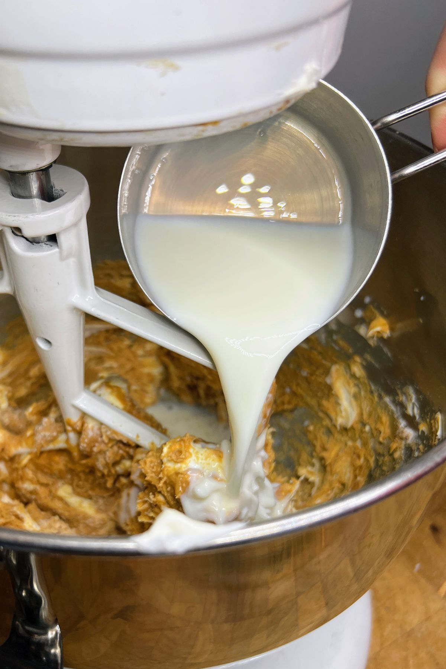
Query: Give me the width of the metal shaft of mixer seen at (34, 190), please.
Result: 1.3 centimetres
